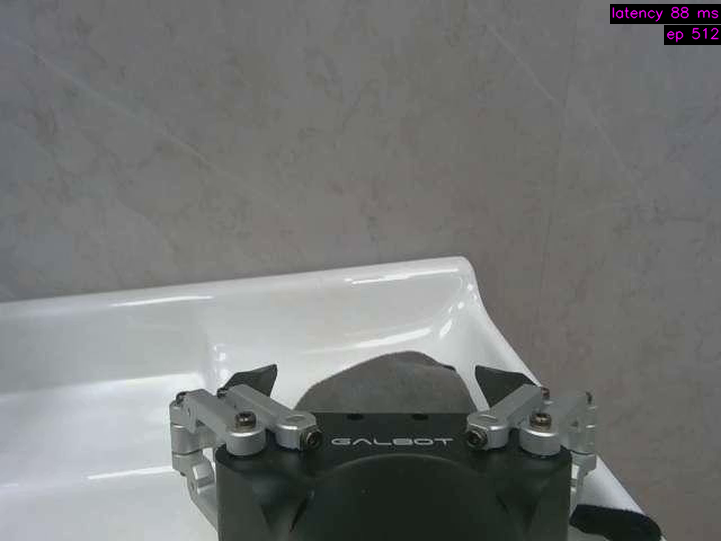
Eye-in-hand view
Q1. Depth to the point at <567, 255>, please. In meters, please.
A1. 0.401

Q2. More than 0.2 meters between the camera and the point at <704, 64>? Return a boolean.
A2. True

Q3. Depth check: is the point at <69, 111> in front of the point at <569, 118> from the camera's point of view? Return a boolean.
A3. True

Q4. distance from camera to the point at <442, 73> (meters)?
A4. 0.315

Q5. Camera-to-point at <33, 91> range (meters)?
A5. 0.282

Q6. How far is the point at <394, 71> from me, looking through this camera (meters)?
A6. 0.310

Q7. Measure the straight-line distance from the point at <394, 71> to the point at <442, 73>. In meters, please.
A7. 0.035

